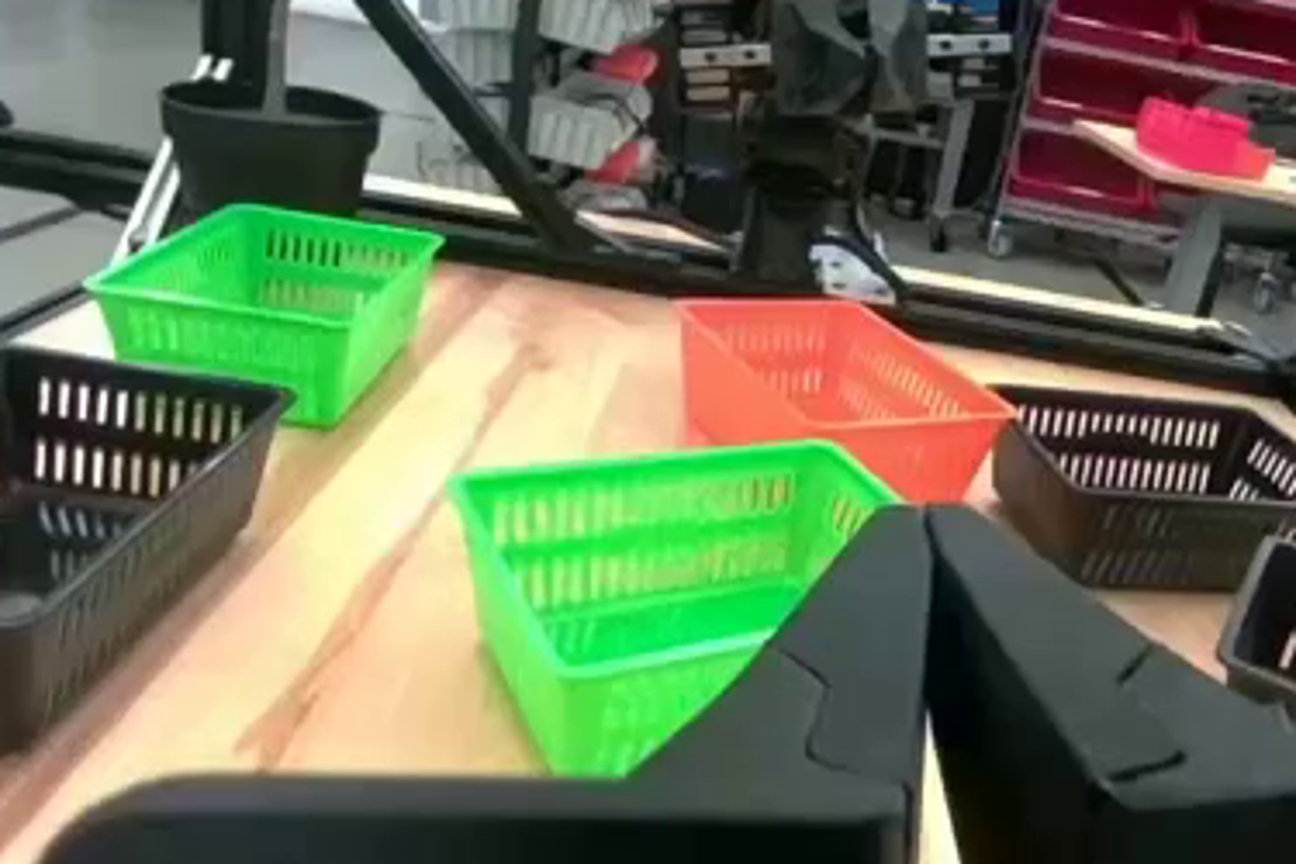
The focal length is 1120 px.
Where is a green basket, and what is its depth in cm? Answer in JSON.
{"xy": [233, 316], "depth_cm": 45.7}
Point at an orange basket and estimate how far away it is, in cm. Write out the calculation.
Pixel: (862, 378)
Endpoints: (681, 343), (997, 434)
Apparent size = sqrt((997 - 681)^2 + (434 - 343)^2) = 329 px
True size: about 16.0 cm
Distance = focal length * true size / apparent size = 1120 * 16.0 / 329 = 54.5 cm
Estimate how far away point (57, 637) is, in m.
0.28
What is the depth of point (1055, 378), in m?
0.73
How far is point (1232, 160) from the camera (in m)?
2.44
